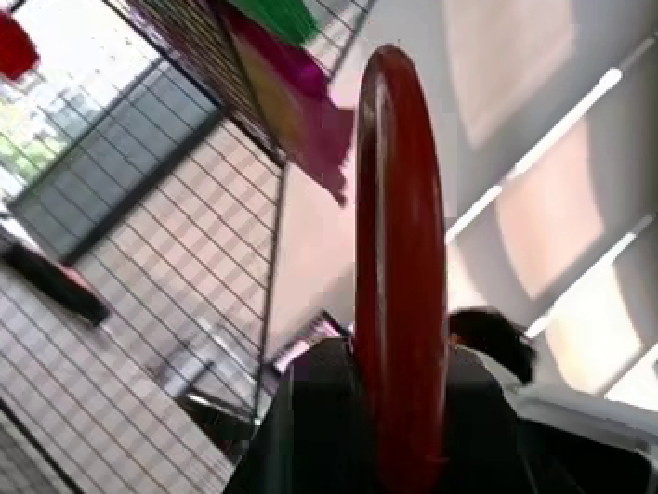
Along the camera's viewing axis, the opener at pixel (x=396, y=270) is 6.6 centimetres out.
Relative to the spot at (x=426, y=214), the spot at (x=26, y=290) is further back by 56.0 centimetres.
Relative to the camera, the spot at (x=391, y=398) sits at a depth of 6.6 centimetres.
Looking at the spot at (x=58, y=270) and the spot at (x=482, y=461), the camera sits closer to the spot at (x=482, y=461).
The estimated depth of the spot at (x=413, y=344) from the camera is 6.5 centimetres.
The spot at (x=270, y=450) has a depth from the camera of 6.8 centimetres.
